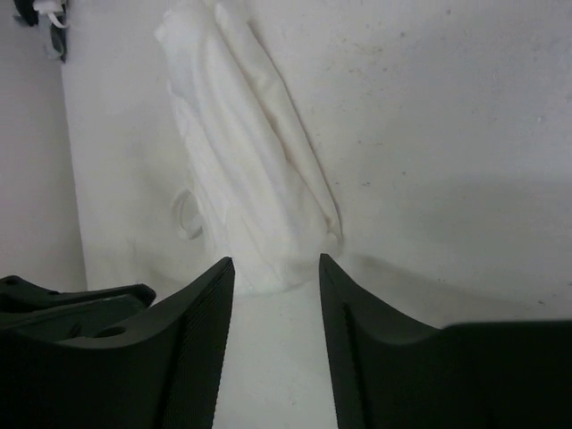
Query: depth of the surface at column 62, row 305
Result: Approximately 22.2 centimeters.
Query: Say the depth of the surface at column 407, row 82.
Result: Approximately 14.5 centimeters.
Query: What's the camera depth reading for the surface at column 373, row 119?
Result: Approximately 16.0 centimeters.
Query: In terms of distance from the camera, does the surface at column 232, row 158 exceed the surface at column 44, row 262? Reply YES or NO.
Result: NO.
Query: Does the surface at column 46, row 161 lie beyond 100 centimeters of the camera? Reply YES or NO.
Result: NO.
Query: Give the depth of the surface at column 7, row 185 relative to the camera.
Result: Approximately 61.2 centimeters.
